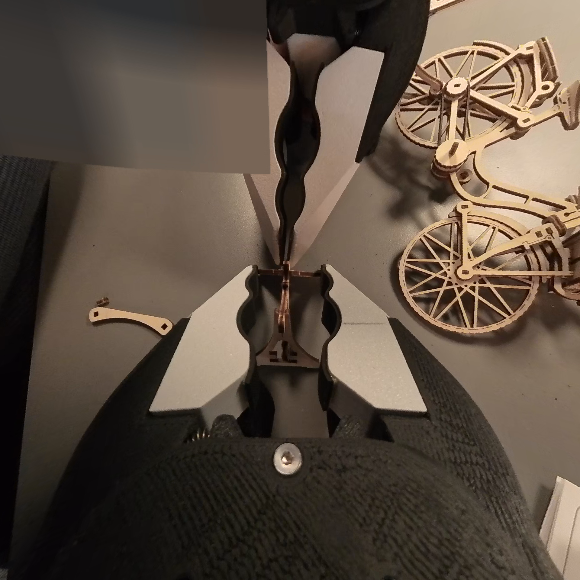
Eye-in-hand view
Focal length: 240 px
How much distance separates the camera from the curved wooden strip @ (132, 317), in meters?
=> 0.153m
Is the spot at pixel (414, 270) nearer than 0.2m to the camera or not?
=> yes
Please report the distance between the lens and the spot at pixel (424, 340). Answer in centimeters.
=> 13.9cm
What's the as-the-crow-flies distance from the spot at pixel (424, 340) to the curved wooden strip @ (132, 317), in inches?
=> 7.0in
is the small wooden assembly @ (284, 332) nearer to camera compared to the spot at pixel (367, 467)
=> no
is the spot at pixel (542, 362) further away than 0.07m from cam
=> yes
